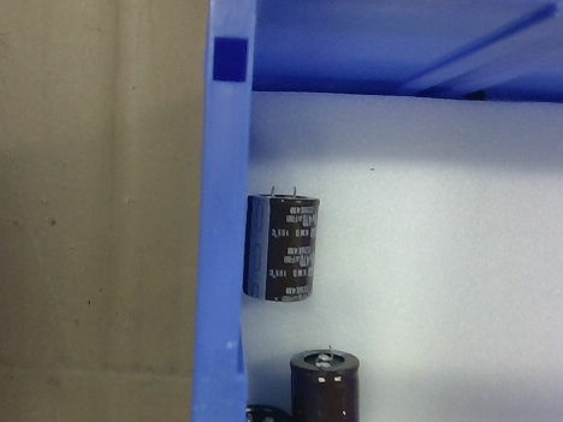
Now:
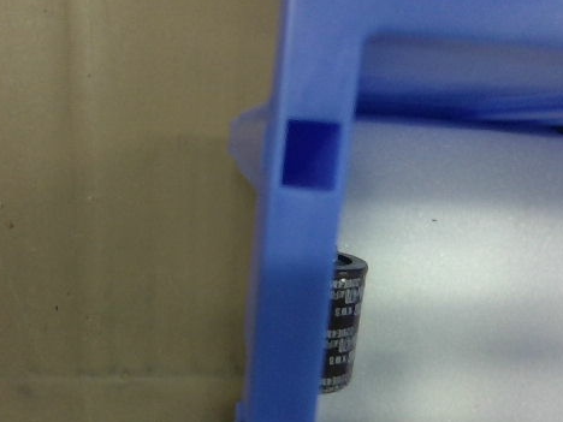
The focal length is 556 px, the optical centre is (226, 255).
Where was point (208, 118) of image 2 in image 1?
hidden
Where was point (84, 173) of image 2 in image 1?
[123, 177]
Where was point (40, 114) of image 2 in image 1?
[87, 121]
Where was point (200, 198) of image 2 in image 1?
hidden
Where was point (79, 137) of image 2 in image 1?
[121, 143]
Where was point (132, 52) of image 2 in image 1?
[174, 68]
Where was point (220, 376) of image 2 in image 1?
hidden
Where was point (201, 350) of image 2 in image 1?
hidden
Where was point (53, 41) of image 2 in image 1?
[103, 56]
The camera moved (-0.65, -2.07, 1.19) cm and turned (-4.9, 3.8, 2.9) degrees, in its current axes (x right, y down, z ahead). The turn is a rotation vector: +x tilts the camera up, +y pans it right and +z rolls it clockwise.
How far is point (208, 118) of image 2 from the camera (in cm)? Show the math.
Match in image 1: hidden, so can't triangulate
Depth ≈ 24.9 cm
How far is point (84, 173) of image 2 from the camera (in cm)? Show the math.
Match in image 1: (123, 177)
Lens distortion: small
Without the rotation = (123, 177) rotated by (4.9, -3.8, -2.9) degrees = (77, 133)
Parallax in y = 133 − 173 = -40 px
Pixels from centre = 133 − 255 = -122 px
Depth = (focal length × move down − pixels from centre × move ahead) ÷ parallax = (556 × (-2.07) − (-122) × 1.19) ÷ (-40) = (-1150.92 − (-145.18)) ÷ (-40) = -1005.74 ÷ (-40) = 25.1 cm
